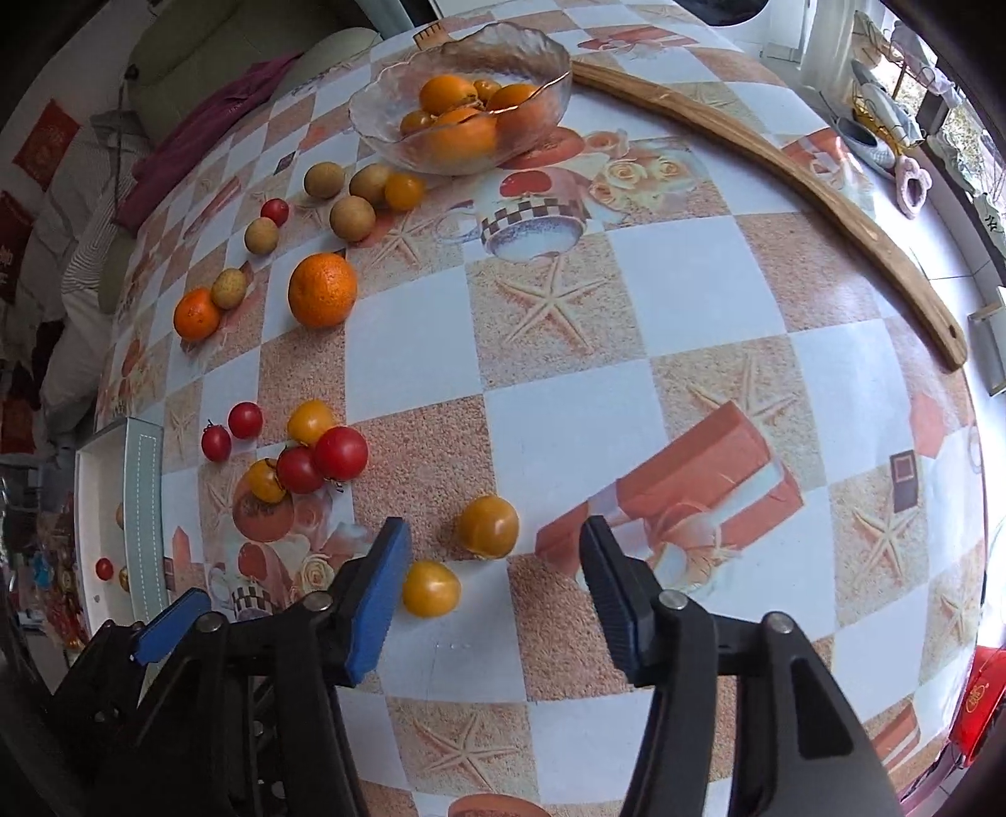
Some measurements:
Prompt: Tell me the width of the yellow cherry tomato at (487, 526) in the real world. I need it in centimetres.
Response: 2.1 cm.

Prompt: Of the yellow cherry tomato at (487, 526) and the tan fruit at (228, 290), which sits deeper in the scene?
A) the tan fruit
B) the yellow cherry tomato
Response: A)

